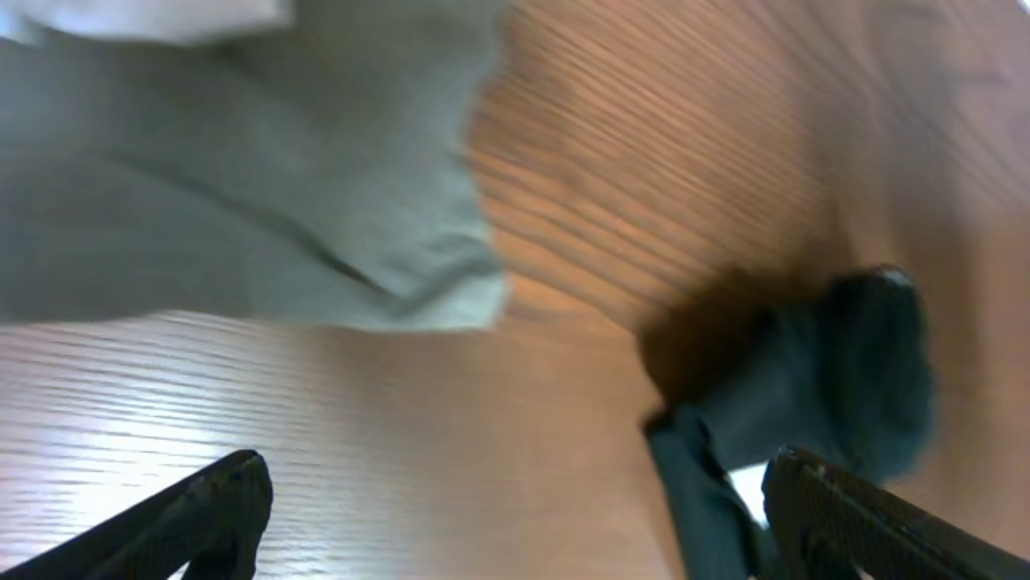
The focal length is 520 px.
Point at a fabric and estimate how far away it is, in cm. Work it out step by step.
Pixel: (237, 179)
Edges: (252, 39), (252, 318)
Size in the image = 318 - 39 = 279 px
Physical size: about 6.7 cm
Depth = focal length * physical size / size in the image = 520 * 6.7 / 279 = 12.5 cm
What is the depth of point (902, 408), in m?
0.31
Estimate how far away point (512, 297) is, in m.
0.25
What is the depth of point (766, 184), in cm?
32.6
